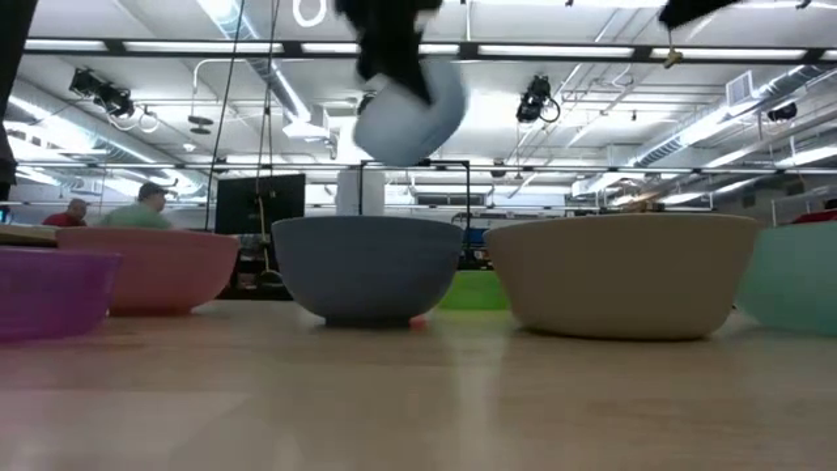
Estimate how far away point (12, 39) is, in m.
0.403
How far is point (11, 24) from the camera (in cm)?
39.8
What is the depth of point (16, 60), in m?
0.411
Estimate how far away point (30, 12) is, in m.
0.416
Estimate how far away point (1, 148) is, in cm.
39.5
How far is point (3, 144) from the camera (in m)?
0.395
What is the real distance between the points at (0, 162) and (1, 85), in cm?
7.3
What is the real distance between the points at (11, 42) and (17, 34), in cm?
1.1
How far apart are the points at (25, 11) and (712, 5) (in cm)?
66.9
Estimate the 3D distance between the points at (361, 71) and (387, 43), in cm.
10.9
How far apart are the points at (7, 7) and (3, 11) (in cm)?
0.6
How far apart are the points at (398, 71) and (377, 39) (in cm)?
4.3
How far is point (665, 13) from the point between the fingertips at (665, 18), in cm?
1.5
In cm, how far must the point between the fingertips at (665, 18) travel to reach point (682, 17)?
1.6
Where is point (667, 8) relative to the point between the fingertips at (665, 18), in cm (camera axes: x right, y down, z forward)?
-0.7, -0.2, -1.6
